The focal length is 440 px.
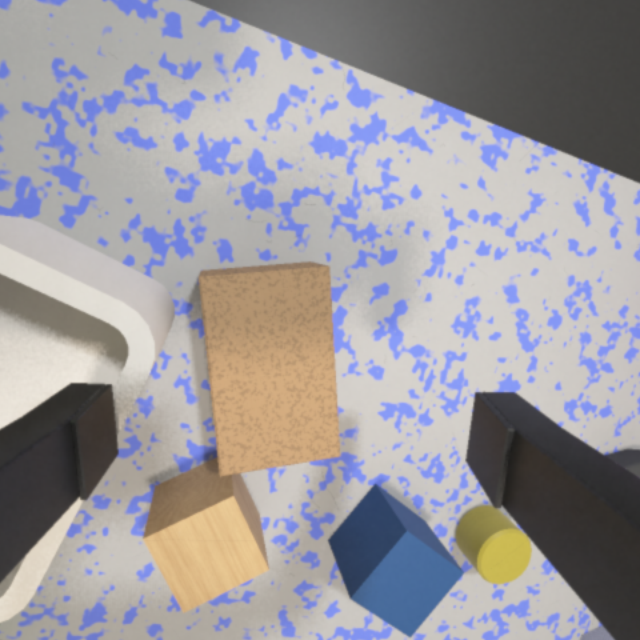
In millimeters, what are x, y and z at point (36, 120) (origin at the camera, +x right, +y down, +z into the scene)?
(-103, -72, 153)

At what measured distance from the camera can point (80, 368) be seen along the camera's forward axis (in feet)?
0.554

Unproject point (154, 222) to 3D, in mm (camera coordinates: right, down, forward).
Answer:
(-65, -38, 168)

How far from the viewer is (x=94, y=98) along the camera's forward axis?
0.511 ft

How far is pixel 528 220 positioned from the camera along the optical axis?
0.207 metres

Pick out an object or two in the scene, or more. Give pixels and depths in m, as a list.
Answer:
- bin (27, 344): 0.163 m
- cube (204, 534): 0.160 m
- cylinder (494, 544): 0.209 m
- box (271, 364): 0.155 m

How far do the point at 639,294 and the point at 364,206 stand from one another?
0.499ft

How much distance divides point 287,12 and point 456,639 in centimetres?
30.9

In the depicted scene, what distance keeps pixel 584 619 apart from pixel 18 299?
13.08 inches

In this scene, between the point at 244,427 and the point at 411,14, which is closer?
the point at 244,427

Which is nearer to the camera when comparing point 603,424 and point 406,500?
point 406,500

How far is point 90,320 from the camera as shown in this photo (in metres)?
0.166

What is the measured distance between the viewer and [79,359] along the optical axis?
6.62 inches

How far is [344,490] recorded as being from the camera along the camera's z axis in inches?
8.25

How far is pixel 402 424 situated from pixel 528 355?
0.235 feet

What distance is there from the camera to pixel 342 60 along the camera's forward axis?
175mm

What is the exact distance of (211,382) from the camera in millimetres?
152

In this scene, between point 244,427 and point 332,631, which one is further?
point 332,631
